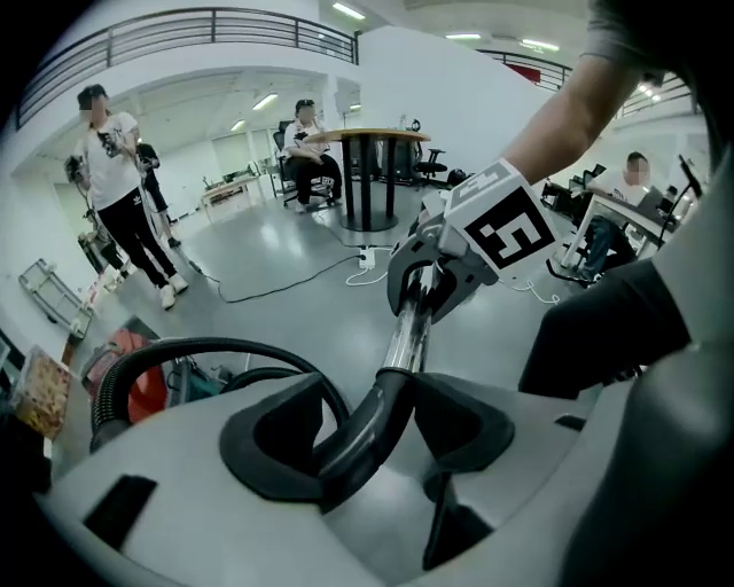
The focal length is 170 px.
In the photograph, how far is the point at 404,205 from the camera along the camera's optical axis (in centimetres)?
199.9

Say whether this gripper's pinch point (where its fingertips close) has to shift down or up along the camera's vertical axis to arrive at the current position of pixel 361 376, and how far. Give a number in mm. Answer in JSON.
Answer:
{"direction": "down", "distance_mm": 253}

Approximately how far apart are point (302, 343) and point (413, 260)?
2.056 feet

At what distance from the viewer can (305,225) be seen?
159.9 centimetres

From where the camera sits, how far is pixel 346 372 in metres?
0.591

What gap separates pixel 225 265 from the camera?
3.750 ft

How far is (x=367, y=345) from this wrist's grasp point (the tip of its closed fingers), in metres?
0.585

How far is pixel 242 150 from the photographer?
483.2cm

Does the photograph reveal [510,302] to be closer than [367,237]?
Yes

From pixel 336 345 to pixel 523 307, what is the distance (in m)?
1.007

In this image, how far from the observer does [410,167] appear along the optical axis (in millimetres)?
2696

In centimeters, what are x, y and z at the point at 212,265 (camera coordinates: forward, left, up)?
(116.2, 128.4, 20.9)

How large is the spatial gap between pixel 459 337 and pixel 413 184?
3253mm

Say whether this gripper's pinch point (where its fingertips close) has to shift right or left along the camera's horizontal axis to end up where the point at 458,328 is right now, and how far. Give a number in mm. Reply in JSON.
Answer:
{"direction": "right", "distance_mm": 397}

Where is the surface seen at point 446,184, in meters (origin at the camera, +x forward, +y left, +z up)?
(2.875, -1.536, 2.056)

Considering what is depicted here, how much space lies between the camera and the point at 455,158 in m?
2.581

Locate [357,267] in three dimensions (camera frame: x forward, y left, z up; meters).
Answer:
(1.047, 0.059, 0.139)

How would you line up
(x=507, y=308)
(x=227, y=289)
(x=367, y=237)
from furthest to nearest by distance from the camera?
(x=367, y=237) > (x=227, y=289) > (x=507, y=308)

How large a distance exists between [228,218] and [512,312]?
3.430 meters

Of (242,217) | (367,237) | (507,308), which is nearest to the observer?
(507,308)

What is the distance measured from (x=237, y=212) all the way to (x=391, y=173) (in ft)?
8.314

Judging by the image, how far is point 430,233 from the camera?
177 millimetres

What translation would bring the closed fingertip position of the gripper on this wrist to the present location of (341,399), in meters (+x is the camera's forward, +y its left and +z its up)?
(0.363, 0.086, -0.278)

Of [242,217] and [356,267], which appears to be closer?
[356,267]

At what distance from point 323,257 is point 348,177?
0.904 m

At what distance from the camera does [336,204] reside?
81.44 inches

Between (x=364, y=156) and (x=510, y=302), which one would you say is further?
(x=364, y=156)
